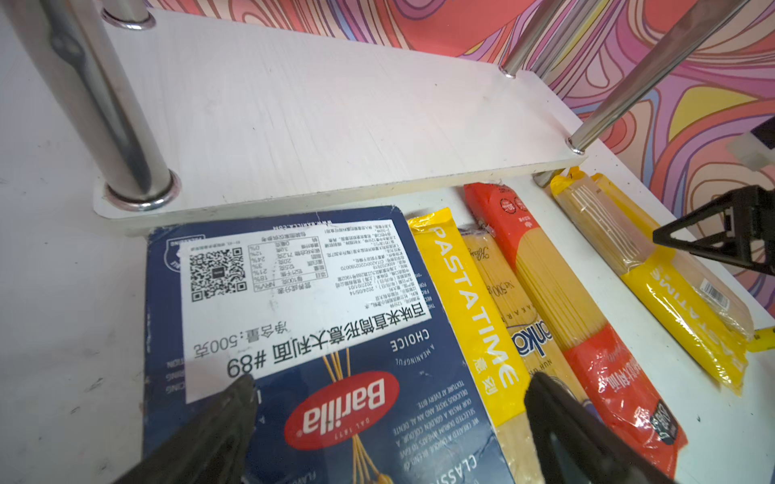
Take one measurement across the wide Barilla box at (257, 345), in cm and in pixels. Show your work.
True size ≈ 14.5 cm
Edge pixels: (145, 345), (458, 345)
Size in the image = 458 - 145 = 313 px
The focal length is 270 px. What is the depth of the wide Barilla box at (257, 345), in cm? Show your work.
Depth = focal length · true size / size in the image = 270 · 14.5 / 313 = 12.5 cm
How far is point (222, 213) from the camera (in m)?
0.160
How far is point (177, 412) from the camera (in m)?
0.100
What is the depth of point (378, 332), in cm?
14.0
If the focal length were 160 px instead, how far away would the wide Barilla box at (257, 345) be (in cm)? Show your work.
Depth = focal length · true size / size in the image = 160 · 14.5 / 313 = 7.4 cm
